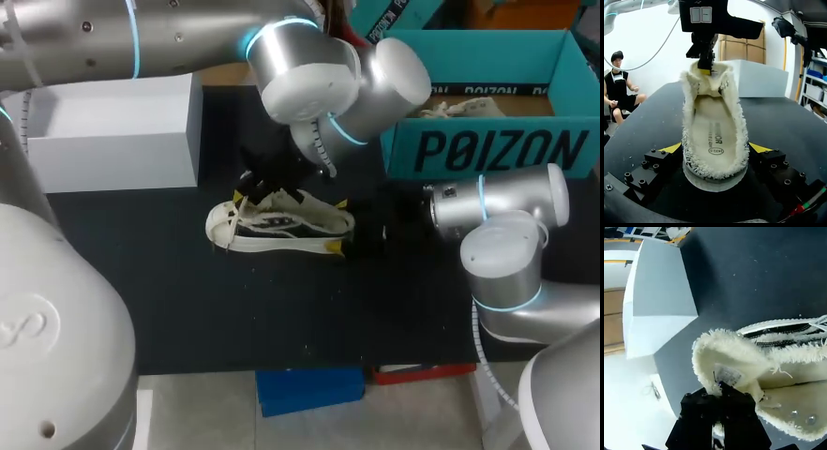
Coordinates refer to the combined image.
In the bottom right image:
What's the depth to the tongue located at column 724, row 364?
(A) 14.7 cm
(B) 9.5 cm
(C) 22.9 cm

B

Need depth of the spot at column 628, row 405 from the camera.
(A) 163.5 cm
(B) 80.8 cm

B

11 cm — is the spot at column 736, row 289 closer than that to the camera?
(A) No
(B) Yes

A

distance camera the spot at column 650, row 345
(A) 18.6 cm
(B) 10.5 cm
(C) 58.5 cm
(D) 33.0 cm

D

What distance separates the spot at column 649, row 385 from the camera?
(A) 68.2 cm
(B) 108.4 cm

B

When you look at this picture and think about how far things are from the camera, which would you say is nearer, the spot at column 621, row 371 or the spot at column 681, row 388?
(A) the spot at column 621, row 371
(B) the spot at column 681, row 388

B

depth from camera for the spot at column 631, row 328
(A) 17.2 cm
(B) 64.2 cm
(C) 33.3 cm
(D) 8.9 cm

A

